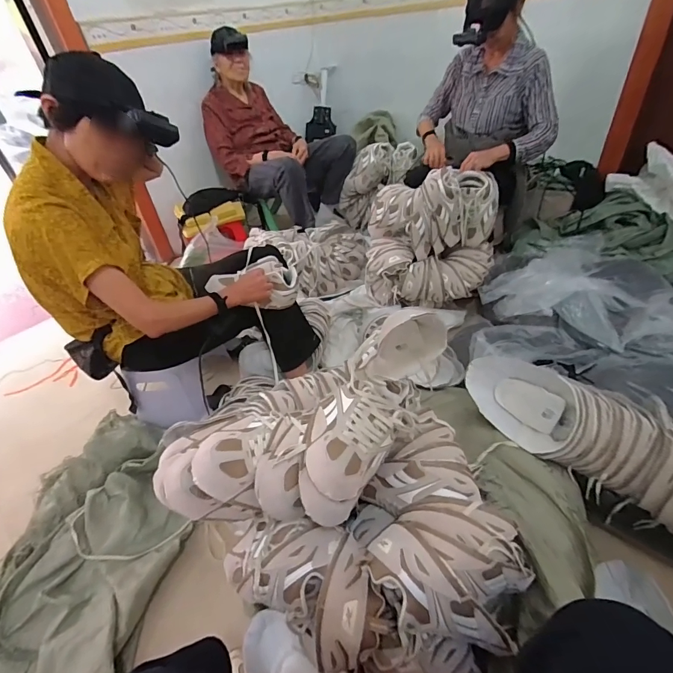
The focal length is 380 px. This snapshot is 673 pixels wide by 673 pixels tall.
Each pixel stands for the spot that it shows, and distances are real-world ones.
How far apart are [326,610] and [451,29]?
2054mm

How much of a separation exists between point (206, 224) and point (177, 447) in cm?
127.3

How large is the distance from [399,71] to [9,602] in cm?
235.1

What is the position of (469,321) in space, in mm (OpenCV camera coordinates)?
(461, -53, 1315)

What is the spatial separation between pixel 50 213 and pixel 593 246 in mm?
1500

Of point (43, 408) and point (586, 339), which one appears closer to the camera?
point (586, 339)

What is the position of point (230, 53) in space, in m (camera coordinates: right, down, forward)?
(-0.443, -1.187, 1.587)

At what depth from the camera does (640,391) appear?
90.1 cm

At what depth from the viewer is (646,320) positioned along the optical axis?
3.437 feet

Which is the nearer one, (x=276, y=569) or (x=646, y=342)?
(x=276, y=569)

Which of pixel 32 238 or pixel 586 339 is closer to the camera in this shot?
pixel 32 238

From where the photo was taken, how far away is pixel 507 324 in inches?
47.85

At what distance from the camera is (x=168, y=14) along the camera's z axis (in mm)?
1564

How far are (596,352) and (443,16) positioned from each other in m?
1.52

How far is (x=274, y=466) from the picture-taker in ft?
1.86

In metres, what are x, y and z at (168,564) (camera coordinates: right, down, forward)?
(-0.363, 0.493, 0.817)

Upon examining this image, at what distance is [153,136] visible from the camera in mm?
713

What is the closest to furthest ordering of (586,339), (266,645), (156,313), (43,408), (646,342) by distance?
(266,645), (156,313), (646,342), (586,339), (43,408)

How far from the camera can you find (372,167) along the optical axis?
169.6 cm

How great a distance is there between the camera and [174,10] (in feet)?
5.14

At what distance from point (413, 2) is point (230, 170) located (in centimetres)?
106.9

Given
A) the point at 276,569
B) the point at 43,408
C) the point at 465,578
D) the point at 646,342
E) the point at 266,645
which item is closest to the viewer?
the point at 465,578

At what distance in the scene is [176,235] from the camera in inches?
72.93
